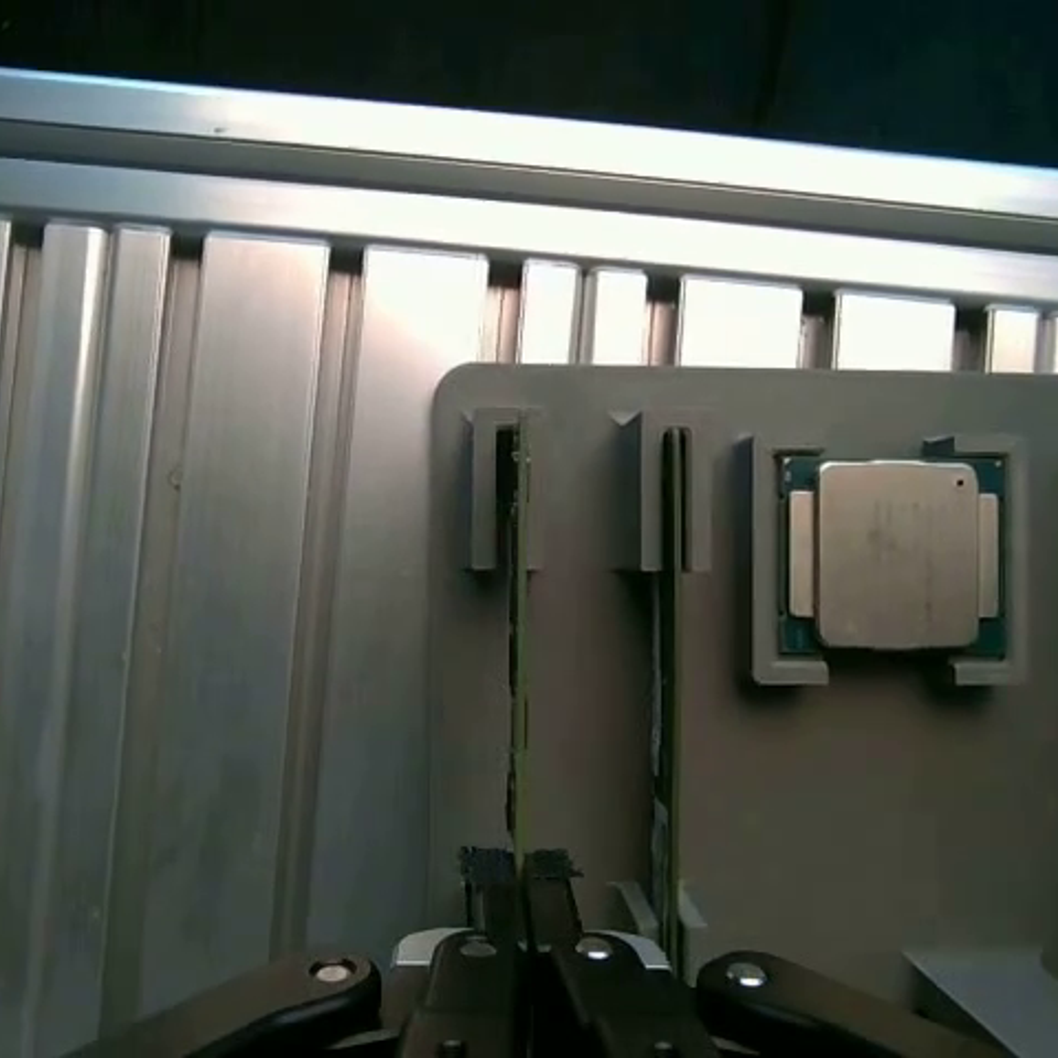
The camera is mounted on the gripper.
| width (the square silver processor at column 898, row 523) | 3.7 centimeters |
